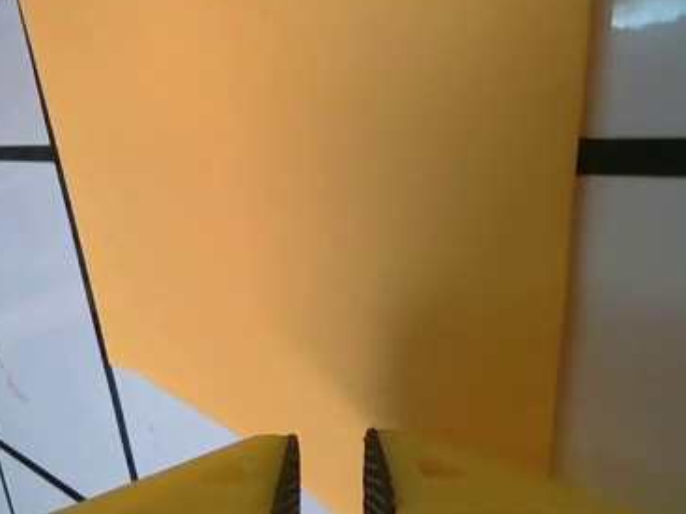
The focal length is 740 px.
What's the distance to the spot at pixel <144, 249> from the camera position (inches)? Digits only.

5.7

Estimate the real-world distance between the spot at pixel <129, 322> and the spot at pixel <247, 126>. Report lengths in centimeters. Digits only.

6.5

